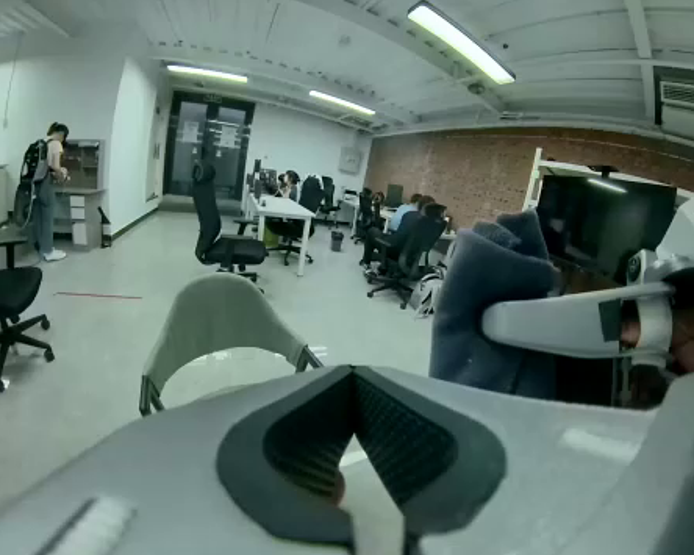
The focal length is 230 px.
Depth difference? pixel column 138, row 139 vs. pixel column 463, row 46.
around 133cm
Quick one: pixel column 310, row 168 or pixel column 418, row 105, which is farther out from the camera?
pixel column 310, row 168
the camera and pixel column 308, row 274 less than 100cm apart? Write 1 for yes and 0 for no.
0
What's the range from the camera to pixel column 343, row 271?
around 316cm
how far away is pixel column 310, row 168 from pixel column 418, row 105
around 277cm
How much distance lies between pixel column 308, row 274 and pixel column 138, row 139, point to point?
around 343cm
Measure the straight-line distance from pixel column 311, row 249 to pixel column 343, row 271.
around 87cm
